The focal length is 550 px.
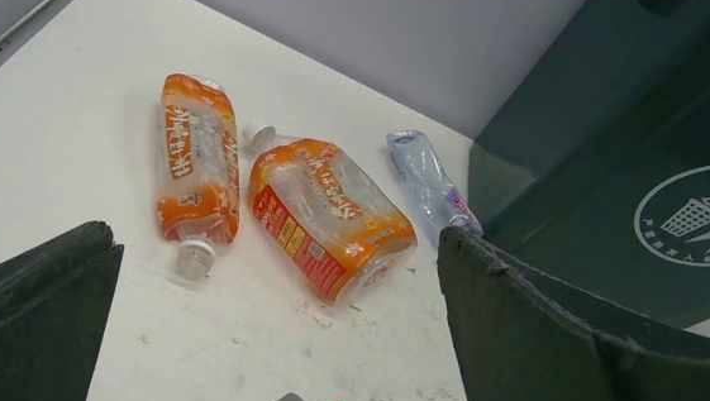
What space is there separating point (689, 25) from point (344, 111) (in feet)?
1.206

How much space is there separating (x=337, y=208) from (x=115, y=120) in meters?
0.230

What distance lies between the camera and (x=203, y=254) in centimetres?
42.0

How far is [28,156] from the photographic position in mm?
434

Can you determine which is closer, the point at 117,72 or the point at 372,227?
the point at 372,227

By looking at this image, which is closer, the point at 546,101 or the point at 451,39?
the point at 546,101

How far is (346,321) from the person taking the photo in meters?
0.497

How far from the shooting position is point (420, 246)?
60.7 centimetres

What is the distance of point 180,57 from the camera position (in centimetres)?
60.3

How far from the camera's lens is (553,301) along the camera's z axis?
9.6 cm

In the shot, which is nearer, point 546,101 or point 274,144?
point 274,144

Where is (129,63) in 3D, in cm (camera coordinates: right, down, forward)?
(-24.1, -14.7, 55.8)

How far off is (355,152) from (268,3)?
23.0 cm

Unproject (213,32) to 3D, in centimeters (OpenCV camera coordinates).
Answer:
(-17.7, -21.1, 66.1)

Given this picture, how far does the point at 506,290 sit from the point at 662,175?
0.468 metres

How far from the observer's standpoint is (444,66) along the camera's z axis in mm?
729

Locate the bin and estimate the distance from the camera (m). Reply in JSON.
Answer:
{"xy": [670, 166], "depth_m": 0.496}

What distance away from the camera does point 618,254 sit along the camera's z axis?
584 millimetres
